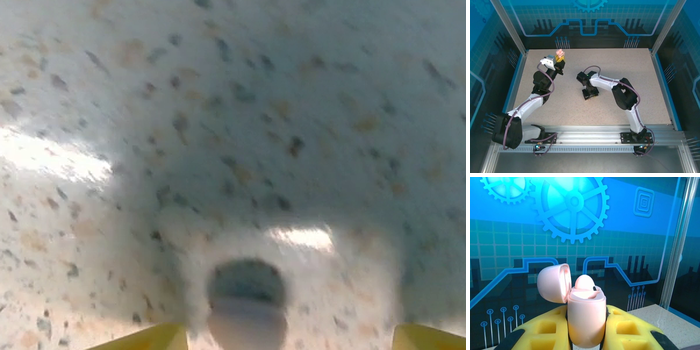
side offset the pale earbud at pixel (246, 326): 0.9 cm left
